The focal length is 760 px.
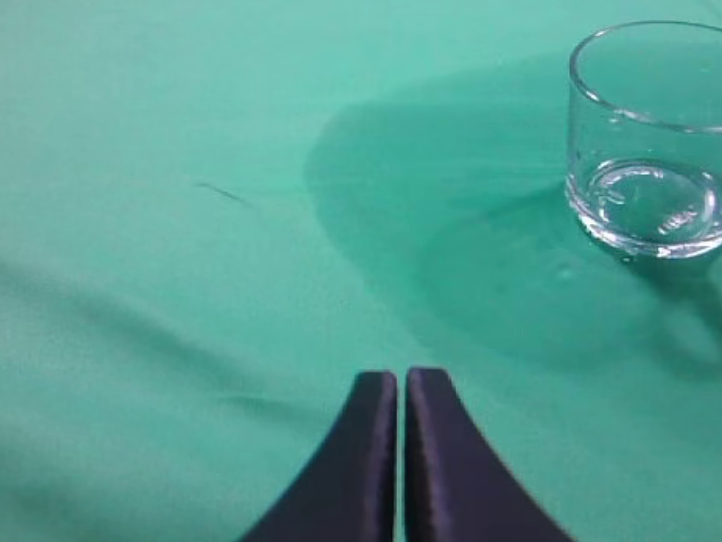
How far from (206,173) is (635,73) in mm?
212

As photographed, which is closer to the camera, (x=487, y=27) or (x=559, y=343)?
(x=559, y=343)

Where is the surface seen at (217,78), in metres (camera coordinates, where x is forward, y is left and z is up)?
(0.460, 0.087, 0.116)

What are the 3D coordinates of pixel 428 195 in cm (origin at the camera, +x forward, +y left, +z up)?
(37.0, -3.3, 3.7)

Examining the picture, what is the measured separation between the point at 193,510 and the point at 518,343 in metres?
0.131

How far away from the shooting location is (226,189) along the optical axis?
379mm

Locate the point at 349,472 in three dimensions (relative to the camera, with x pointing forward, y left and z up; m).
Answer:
(0.088, 0.001, -0.022)

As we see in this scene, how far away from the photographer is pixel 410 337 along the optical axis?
0.991 ft

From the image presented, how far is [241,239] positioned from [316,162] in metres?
0.066

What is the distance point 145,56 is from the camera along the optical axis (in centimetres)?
48.1

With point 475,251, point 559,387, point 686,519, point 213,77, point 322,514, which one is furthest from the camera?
point 213,77

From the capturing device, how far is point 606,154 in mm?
303

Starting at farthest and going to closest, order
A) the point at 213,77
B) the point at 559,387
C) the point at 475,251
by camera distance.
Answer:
the point at 213,77 → the point at 475,251 → the point at 559,387

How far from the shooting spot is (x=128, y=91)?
0.452m

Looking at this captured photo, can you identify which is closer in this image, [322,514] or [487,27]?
[322,514]

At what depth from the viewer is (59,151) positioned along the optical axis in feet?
1.342

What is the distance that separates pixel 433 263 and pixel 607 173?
8.2cm

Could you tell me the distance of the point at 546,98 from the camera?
0.425 meters

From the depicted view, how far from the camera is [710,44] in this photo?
0.321 m

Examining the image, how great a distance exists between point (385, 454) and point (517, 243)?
0.844 feet

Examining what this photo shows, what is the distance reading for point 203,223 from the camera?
361 millimetres

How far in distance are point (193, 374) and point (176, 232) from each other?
0.086 m

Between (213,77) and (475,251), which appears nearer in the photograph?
(475,251)
